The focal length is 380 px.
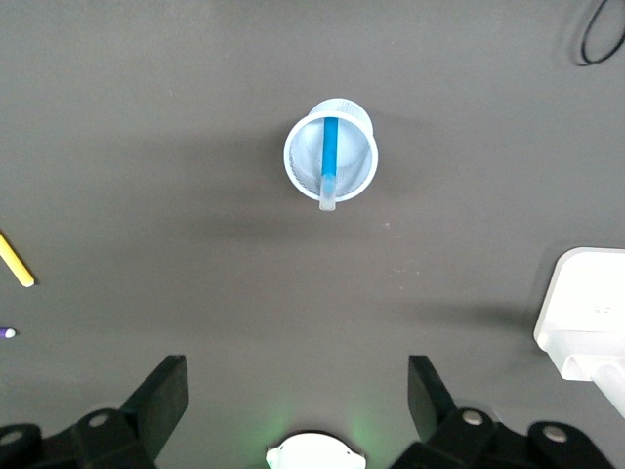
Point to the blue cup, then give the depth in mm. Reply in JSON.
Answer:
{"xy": [293, 147], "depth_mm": 381}

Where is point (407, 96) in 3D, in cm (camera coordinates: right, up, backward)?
(10.4, 15.7, -42.4)

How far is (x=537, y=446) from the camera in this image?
9.2cm

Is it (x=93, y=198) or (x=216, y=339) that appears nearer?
(x=93, y=198)

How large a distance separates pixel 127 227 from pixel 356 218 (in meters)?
0.327

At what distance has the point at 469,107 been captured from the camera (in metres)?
0.423

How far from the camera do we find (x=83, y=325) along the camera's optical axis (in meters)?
0.636

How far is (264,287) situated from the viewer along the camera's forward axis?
564 mm

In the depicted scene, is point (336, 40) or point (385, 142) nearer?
point (336, 40)

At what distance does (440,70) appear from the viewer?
409 mm

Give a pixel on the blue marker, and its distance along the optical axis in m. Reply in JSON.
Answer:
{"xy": [330, 156], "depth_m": 0.387}

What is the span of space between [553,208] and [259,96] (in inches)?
15.13

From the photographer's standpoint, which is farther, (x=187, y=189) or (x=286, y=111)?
(x=187, y=189)

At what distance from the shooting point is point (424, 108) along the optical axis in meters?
0.428

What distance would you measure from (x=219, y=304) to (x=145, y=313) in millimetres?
130

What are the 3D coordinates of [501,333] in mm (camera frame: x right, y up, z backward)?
(277, -146, -559)

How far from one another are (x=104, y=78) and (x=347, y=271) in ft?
1.280

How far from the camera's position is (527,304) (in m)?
0.532

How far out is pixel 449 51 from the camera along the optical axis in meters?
0.400
